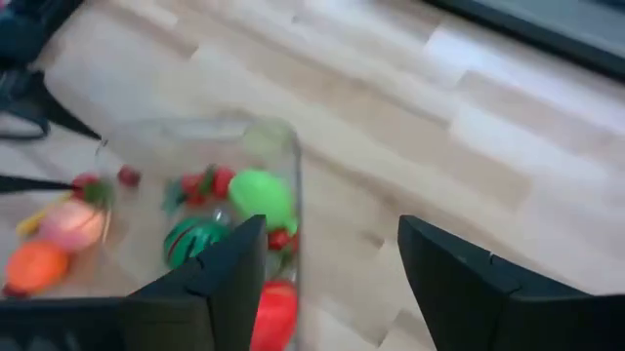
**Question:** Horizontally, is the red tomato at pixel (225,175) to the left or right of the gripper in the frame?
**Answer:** left

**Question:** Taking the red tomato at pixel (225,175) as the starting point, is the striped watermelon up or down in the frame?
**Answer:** down

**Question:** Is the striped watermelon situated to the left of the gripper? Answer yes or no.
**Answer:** Yes

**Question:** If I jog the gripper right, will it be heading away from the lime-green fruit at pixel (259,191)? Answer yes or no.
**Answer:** Yes

